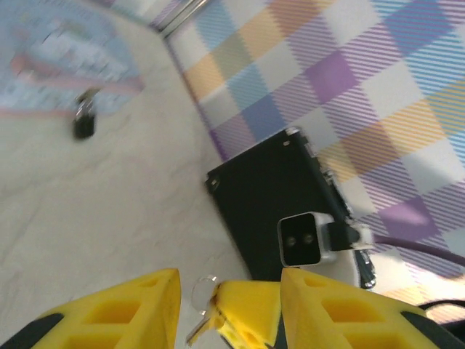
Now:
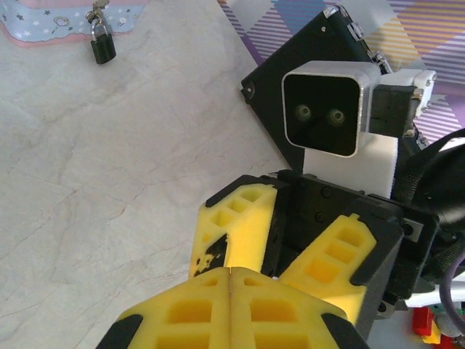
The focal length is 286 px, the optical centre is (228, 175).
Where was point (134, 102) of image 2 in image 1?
[103, 182]
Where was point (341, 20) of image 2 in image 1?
[299, 139]
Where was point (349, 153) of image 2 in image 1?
moved
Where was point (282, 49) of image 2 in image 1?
[248, 151]
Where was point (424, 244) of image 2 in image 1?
moved
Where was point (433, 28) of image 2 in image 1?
[366, 155]
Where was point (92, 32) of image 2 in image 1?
[77, 112]
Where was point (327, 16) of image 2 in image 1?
[288, 134]
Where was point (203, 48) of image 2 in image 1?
[175, 138]
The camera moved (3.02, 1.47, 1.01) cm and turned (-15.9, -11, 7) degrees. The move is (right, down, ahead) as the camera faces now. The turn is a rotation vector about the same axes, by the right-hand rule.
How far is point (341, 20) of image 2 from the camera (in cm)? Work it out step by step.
In image 1: (299, 139)
Lens distortion: small
With the camera's turn undone = (299, 139) rotated by (15.9, 11, -7) degrees = (359, 33)
Parallax in x = 359 − 341 = 18 px
Pixels from centre = 359 − 228 = 131 px
Depth = (focal length × move right − pixels from centre × move ahead) / parallax = (286 × 3.02 − 131 × 1.01) / 18 = (863.72 − 132.31) / 18 = 731.41 / 18 = 40.6 cm
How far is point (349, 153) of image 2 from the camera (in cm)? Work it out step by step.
In image 1: it moved, so can't triangulate
Estimated depth ≈ 14.5 cm
